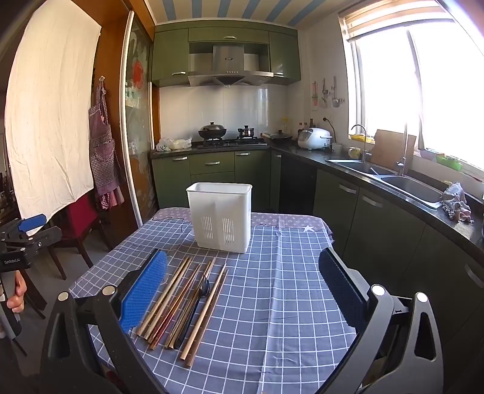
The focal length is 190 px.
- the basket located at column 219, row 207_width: 0.14 m
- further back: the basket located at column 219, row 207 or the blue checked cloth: the basket
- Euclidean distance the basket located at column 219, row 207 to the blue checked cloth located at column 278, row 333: 0.27 m
